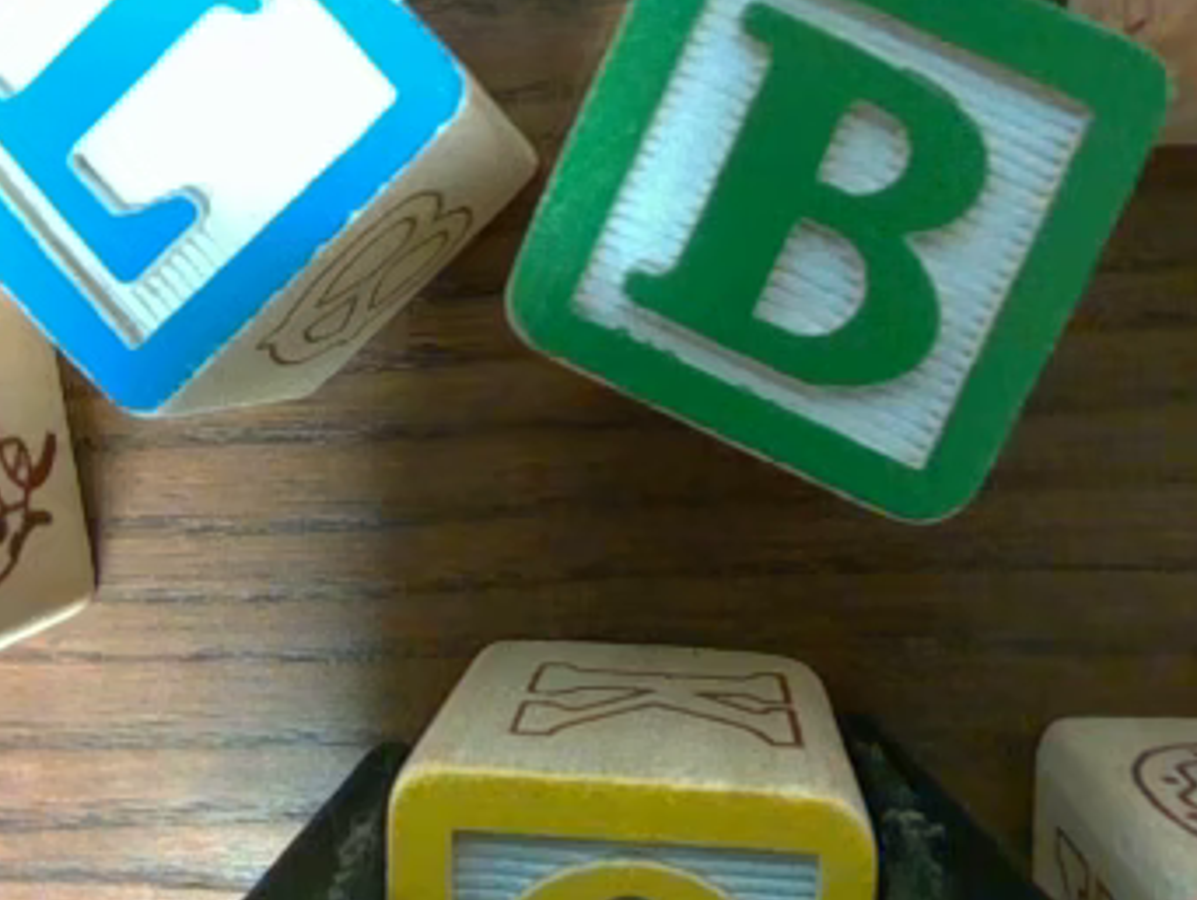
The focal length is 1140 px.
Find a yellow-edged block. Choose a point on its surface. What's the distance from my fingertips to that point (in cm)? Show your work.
Where the fingertips would meet: at (591, 832), depth ≈ 9.5 cm
Yellow-edged block: at (631, 852), depth ≈ 6.9 cm
Ahead = object depth - fingertip depth = 6.9 - 9.5 = -2.6 cm
Right of the fingertips ≈ 0.2 cm
Down from the fingertips ≈ -0.8 cm
Total distance = √(ahead² + right² + down²) = √((-2.6)² + 0.2² + (-0.8)²) = 2.7 cm
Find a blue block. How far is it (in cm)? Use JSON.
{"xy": [89, 103], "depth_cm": 6.9}
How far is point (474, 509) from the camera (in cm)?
9.9
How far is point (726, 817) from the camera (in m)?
0.07
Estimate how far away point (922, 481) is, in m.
0.07
